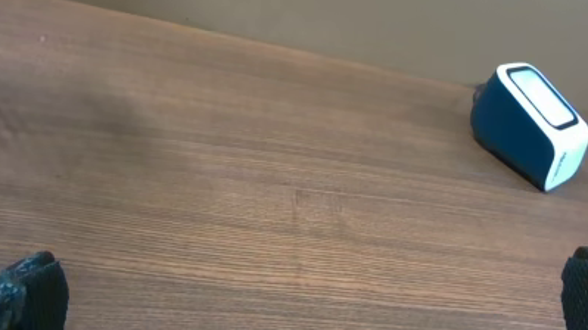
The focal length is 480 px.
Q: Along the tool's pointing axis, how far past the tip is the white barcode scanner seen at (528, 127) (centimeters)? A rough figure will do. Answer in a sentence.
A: Ignoring sideways offset, the white barcode scanner seen at (528, 127) is ahead of the fingertips along the gripper's pointing direction by 36 cm.
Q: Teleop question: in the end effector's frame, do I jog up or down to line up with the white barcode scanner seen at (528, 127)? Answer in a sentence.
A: For pointing at the white barcode scanner seen at (528, 127), the required vertical shift in the gripper's own frame is down.
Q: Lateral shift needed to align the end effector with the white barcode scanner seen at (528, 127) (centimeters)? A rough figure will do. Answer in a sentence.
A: I need to move sideways to line up with the white barcode scanner seen at (528, 127), and the move is 21 cm right.
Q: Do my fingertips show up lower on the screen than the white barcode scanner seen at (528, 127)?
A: Yes.
